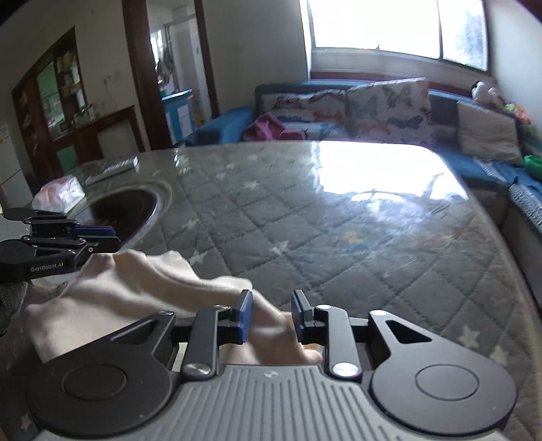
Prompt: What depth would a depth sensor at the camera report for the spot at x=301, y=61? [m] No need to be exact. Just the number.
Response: 1.6

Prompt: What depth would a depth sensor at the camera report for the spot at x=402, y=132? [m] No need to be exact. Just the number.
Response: 1.5

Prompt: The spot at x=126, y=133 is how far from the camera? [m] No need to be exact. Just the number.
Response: 2.1

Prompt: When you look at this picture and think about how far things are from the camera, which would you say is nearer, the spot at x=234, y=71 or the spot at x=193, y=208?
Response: spot at x=193, y=208

